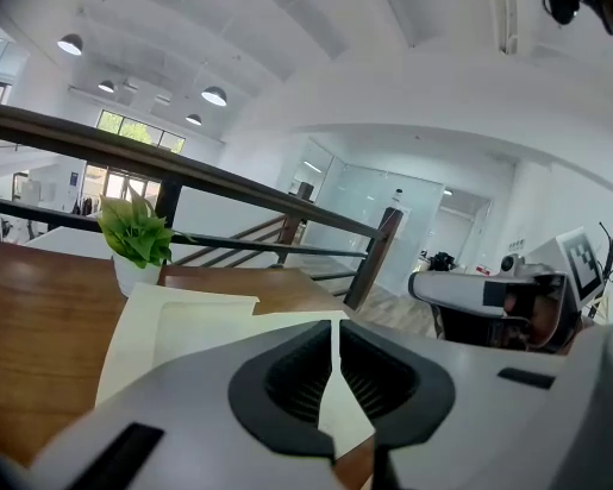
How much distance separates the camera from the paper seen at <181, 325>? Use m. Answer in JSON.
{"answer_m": 0.29}
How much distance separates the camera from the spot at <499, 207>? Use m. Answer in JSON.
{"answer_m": 1.95}
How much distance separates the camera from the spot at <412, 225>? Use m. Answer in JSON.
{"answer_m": 3.10}
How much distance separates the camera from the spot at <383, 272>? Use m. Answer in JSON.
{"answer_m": 3.40}
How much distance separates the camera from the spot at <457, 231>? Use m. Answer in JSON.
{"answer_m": 3.01}
